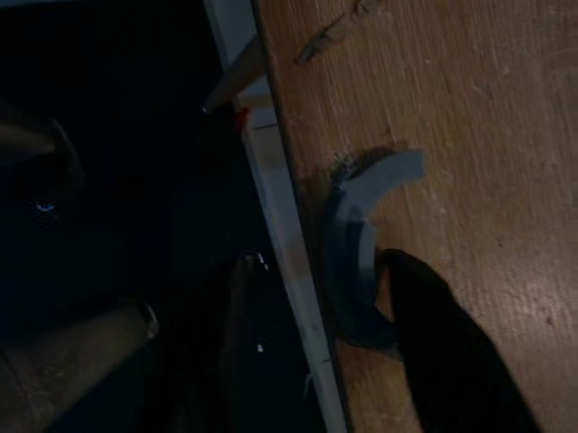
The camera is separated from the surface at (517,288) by 0.133 meters.
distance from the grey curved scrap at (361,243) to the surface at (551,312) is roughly 0.088 meters
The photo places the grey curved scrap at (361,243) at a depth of 0.099 meters.
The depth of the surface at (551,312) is 0.134 meters.
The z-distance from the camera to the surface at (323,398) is 0.805 meters.
